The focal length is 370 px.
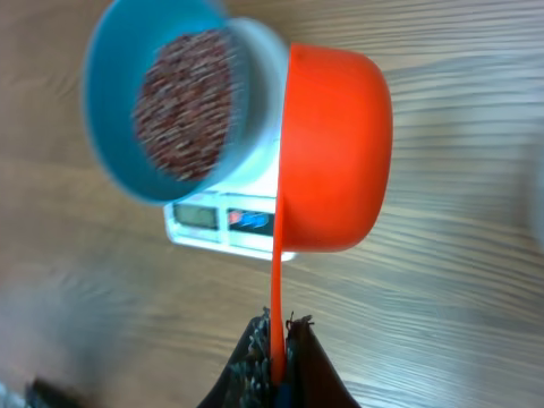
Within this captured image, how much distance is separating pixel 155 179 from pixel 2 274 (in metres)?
0.505

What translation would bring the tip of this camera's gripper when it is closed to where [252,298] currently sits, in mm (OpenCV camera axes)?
(-25, 65, 294)

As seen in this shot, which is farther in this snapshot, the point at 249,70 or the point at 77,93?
the point at 77,93

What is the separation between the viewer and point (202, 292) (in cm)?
42.3

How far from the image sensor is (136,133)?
0.353 meters

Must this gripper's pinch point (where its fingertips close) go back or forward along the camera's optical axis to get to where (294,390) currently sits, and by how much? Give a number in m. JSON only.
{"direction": "back", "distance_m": 0.029}

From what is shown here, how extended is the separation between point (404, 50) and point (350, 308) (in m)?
0.225

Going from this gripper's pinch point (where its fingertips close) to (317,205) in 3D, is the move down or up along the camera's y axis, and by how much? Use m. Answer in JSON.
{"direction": "up", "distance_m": 0.034}

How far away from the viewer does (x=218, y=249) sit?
404 mm

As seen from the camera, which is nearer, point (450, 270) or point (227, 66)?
point (450, 270)

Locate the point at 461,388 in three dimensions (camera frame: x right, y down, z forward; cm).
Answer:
(15.5, 15.1, 29.2)

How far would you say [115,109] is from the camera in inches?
13.49

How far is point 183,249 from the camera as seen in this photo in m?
0.431

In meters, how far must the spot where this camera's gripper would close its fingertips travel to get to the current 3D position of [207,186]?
0.195

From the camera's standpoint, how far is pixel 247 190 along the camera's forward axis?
34.8 centimetres

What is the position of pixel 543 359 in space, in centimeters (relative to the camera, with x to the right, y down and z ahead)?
(20.1, 11.5, 26.1)

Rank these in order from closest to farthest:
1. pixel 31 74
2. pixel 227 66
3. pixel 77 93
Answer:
1. pixel 227 66
2. pixel 77 93
3. pixel 31 74

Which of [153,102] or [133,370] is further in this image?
[133,370]

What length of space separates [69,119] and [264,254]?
13.80 inches

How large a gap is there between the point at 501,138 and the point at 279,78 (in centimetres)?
17.7

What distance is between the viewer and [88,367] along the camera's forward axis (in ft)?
1.824

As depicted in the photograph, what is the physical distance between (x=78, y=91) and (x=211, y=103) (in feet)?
0.904

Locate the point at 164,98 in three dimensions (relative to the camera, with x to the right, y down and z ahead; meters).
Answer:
(-0.098, -0.097, 0.341)

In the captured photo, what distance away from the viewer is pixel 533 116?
24.7 cm

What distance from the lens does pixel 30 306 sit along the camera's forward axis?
2.040ft

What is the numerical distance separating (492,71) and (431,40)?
0.051 meters

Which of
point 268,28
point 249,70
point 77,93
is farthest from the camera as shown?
point 77,93
